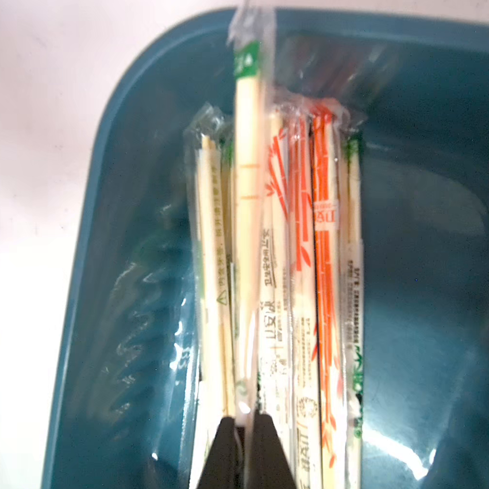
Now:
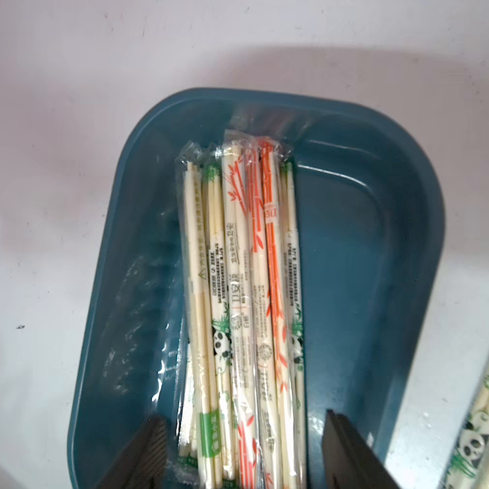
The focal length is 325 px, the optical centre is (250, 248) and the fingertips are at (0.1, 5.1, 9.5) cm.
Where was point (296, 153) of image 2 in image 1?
[368, 125]
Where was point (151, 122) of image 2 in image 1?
[149, 69]
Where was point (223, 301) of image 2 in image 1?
[251, 336]
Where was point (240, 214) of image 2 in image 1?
[280, 216]
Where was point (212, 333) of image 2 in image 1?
[233, 378]
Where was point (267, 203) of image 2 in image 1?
[320, 201]
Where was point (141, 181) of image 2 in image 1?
[132, 160]
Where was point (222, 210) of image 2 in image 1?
[252, 209]
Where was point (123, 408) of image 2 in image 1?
[114, 460]
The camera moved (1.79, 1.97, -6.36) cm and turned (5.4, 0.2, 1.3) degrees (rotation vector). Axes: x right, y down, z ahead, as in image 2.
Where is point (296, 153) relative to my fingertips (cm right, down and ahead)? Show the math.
Same point in image 1: (368, 125)
Lens distortion: small
Corrected for the turn = (368, 125) rotated by (-5.4, -0.2, -1.3) degrees = (361, 157)
Parallax in x = 361 - 296 = 65 px
Pixels from centre = 361 - 250 = 111 px
Depth = (focal length * move right - pixels from centre * move ahead) / parallax = (325 * 1.79 - 111 * (-6.36)) / 65 = (581.75 - (-705.96)) / 65 = 1287.71 / 65 = 19.8 cm
Right of the camera: about 2.8 cm
Down from the camera: about -5.4 cm
From the fingertips = (right, down, depth) - fingertips = (2.8, -5.4, 19.8) - (0.1, 5.1, 9.5) = (2.7, -10.5, 10.3) cm
Between the fingers? no
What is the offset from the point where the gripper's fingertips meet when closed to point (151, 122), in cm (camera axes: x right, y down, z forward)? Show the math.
Same point in image 1: (149, 69)
Lens distortion: small, but non-square pixels can throw off triangulation
Depth: about 17.7 cm
Right of the camera: about -5.4 cm
Down from the camera: about -6.4 cm
From the fingertips = (right, down, depth) - fingertips = (-5.4, -6.4, 17.7) - (0.1, 5.1, 9.5) = (-5.5, -11.5, 8.2) cm
Between the fingers? no
